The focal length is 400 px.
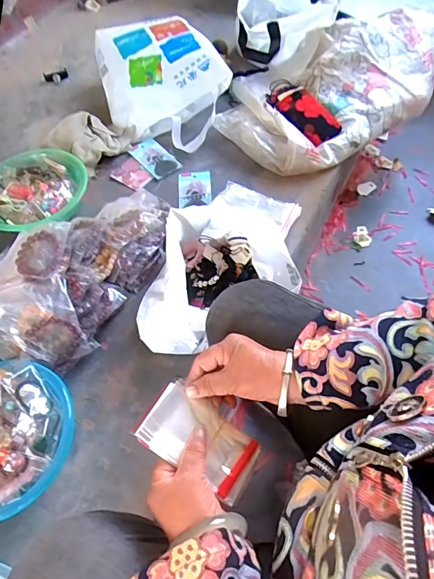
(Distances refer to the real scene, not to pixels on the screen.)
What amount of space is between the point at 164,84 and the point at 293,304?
832 mm

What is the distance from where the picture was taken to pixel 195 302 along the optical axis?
0.729 m

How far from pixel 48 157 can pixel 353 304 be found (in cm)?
80.5

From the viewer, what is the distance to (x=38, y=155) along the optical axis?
3.082 feet

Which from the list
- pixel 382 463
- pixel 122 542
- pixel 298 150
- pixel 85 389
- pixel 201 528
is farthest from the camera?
pixel 298 150

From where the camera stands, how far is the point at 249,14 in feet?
3.904

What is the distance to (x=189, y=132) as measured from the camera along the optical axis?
1.044 m

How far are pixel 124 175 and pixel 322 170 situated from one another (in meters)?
0.475

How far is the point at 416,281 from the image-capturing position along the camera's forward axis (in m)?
0.988

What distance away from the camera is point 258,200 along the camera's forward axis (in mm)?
907

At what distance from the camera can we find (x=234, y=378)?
39.5 centimetres

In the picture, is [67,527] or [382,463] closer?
[382,463]

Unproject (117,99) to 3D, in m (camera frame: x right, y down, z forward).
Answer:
(-0.263, -0.506, 1.059)

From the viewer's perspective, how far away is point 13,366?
627mm

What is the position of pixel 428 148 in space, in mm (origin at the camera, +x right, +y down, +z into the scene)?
(656, -439, 1238)

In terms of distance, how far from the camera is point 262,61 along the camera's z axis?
117.8 centimetres

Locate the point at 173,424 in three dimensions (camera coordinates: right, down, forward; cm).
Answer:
(-4.4, 13.5, 40.1)

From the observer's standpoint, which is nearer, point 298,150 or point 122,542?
point 122,542

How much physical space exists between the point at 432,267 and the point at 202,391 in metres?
0.823

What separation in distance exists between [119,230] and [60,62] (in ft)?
2.961

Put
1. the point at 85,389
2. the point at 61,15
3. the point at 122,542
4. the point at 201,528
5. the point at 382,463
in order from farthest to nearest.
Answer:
the point at 61,15
the point at 85,389
the point at 122,542
the point at 201,528
the point at 382,463

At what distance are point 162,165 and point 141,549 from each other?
824mm

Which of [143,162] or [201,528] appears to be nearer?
[201,528]
